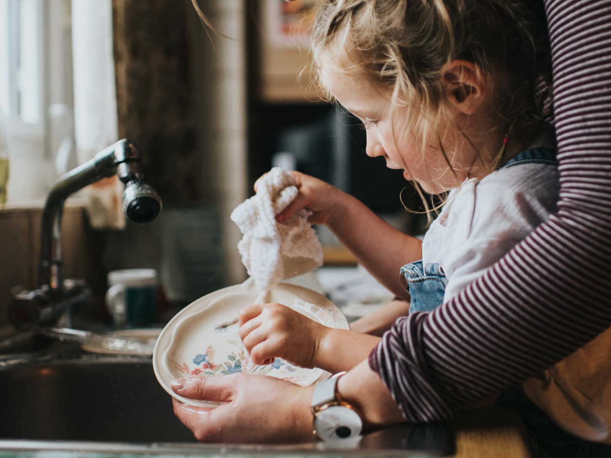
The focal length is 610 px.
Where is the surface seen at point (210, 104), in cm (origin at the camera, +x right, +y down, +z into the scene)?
(-43, -56, 279)

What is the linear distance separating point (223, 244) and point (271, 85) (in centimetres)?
118

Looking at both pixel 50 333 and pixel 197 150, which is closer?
pixel 50 333

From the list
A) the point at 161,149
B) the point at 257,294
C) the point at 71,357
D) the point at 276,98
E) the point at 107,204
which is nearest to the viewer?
the point at 257,294

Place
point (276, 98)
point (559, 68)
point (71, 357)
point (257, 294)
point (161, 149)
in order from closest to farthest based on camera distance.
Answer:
point (559, 68) < point (257, 294) < point (71, 357) < point (161, 149) < point (276, 98)

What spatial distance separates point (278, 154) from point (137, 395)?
230 centimetres

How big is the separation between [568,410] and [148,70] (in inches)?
77.3

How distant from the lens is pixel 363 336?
667 mm

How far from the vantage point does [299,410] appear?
0.57 meters

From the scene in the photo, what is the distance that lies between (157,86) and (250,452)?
2.07 metres

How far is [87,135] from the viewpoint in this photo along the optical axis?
181 centimetres

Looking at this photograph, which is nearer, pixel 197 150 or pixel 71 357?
pixel 71 357

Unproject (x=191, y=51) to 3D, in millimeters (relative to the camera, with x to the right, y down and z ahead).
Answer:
(-498, -776, 2703)

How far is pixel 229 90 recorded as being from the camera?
2.79 metres

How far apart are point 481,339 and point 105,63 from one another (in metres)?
1.68

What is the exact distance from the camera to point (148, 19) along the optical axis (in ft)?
7.36

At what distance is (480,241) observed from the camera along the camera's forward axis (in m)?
0.57

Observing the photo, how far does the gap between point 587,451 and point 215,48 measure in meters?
2.43

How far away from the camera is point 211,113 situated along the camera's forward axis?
279cm

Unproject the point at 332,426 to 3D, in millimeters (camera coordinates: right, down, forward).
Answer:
(25, 176, 543)

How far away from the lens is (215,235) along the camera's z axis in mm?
2031

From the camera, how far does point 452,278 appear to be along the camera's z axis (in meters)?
0.58
